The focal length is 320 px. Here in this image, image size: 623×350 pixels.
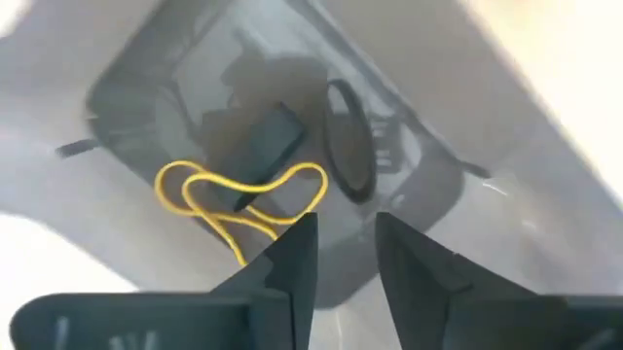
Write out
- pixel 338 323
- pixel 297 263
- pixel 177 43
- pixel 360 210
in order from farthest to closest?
pixel 338 323 → pixel 360 210 → pixel 177 43 → pixel 297 263

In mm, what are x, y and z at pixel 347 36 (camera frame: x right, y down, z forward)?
(18, -66, 150)

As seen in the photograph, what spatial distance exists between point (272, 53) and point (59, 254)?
0.531ft

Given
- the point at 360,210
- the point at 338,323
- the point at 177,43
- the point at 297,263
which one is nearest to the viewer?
the point at 297,263

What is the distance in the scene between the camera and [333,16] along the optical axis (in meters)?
0.148

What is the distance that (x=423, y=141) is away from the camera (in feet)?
0.543

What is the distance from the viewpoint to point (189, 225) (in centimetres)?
17.5

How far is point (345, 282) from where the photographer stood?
18.8cm

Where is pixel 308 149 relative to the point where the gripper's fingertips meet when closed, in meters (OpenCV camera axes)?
(-0.012, -0.031, 0.055)

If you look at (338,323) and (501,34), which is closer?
(501,34)

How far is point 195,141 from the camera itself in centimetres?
15.9

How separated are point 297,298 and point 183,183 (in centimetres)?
12.2

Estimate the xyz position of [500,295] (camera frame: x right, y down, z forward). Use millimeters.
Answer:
(33, 21, 55)

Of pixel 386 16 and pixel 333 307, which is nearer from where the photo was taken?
pixel 386 16

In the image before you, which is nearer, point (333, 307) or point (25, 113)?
point (25, 113)

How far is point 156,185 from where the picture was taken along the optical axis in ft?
0.546

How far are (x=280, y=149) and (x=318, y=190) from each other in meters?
0.031

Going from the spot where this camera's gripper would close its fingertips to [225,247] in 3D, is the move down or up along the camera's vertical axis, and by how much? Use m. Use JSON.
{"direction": "down", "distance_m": 0.023}

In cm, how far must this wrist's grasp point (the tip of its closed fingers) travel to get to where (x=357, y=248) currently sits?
7.8

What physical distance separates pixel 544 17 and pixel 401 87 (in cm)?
7.6

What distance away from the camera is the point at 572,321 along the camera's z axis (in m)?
0.034

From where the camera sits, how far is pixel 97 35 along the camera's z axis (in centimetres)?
14.6

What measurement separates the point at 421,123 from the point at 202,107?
0.364ft

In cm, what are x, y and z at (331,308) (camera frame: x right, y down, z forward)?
(1.3, 8.3, 19.4)

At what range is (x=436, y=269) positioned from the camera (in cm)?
6.4

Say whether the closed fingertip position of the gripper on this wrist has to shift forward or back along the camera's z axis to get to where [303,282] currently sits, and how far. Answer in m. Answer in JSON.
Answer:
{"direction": "back", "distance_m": 0.039}

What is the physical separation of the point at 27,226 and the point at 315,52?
0.180m
